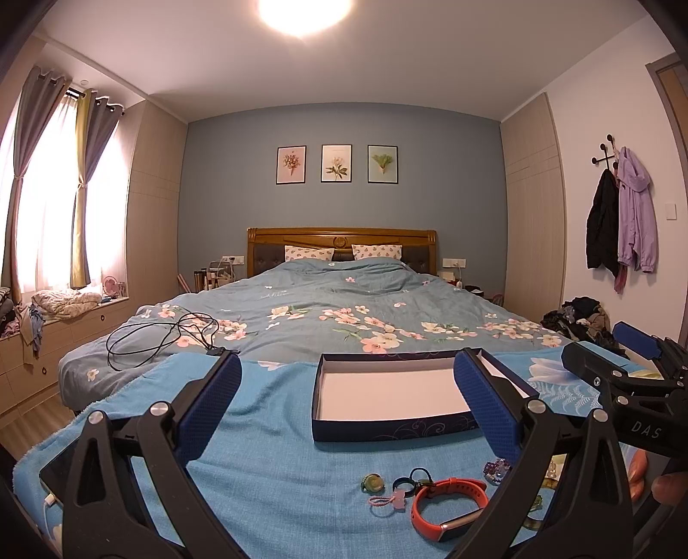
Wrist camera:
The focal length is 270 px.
(1) Quick one: depth of the point at x=280, y=256?
Solution: 238.9 cm
(2) Does the point at x=373, y=434 sit beyond the 58 cm mark from the camera?
Solution: nope
(3) Is the point at x=180, y=298 located more distant from the camera compared to the point at x=382, y=265?
Solution: nope
(4) How far is the point at x=332, y=456 from where the picture was taken?
Solution: 22.8 cm
